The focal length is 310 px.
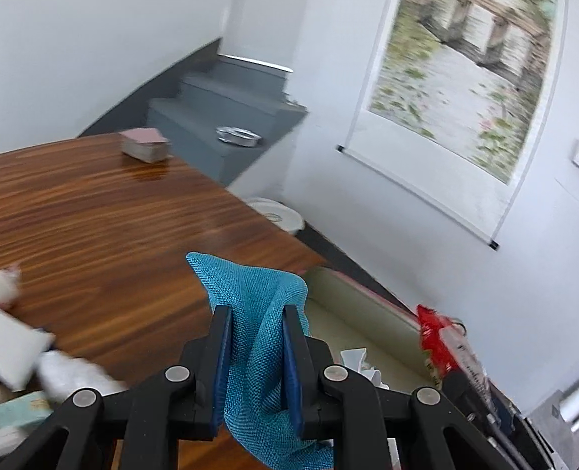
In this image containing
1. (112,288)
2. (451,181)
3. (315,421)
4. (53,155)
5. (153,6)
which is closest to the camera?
(315,421)

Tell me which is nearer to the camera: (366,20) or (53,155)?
(53,155)

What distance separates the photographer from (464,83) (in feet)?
2.909

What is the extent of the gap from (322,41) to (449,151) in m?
0.775

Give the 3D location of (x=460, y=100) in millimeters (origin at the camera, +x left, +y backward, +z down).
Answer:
(-637, -917, -479)

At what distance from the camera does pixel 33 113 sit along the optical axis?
1155 millimetres

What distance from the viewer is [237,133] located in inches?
52.08

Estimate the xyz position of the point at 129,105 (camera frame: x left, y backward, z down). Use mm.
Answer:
(972, -1604, -820)

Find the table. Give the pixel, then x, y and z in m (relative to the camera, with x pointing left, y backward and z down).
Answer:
(82,212), at (0.299, -0.373, -0.033)

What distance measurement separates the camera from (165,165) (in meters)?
0.567

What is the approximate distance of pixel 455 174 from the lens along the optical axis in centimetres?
100.9

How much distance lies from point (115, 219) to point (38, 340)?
24.2cm

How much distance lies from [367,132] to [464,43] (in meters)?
0.580

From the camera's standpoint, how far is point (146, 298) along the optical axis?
11.57 inches

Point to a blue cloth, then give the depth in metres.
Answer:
(257, 352), 0.108 metres

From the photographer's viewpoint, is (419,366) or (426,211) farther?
(426,211)

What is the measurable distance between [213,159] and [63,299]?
45.71 inches

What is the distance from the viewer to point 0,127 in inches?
40.45

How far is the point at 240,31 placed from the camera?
1.686 metres
